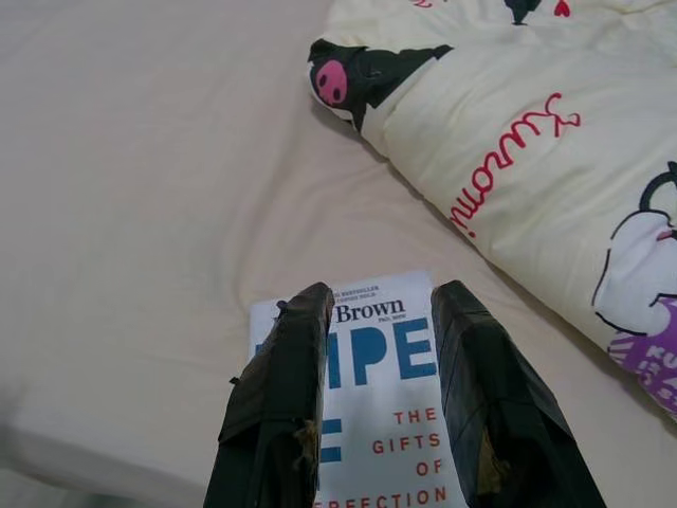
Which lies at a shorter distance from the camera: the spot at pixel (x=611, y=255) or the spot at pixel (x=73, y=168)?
the spot at pixel (x=611, y=255)

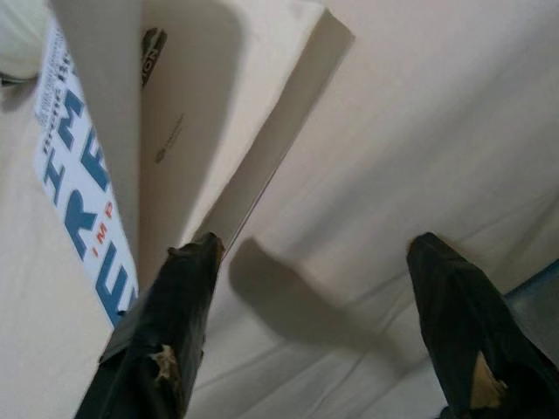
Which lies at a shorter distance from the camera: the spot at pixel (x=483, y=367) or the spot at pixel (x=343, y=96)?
the spot at pixel (x=483, y=367)

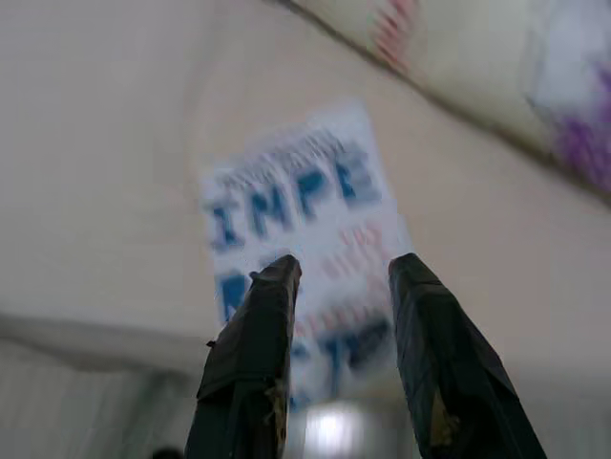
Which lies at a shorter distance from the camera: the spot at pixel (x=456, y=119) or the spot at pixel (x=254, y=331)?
the spot at pixel (x=254, y=331)

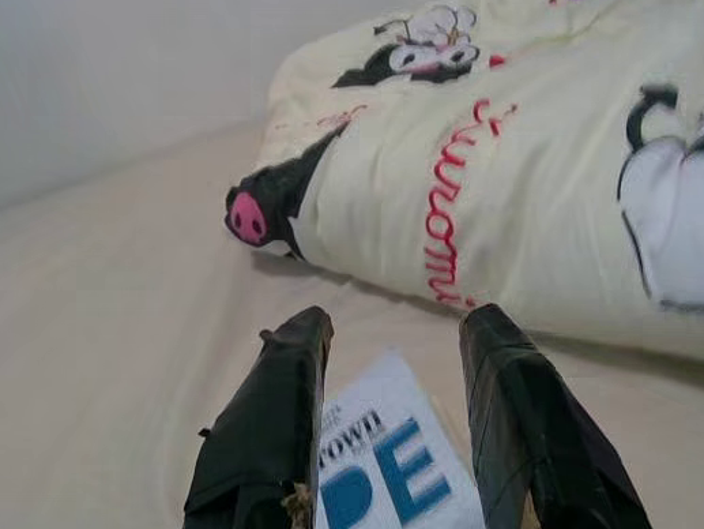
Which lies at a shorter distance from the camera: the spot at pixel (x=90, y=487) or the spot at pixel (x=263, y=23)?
the spot at pixel (x=90, y=487)

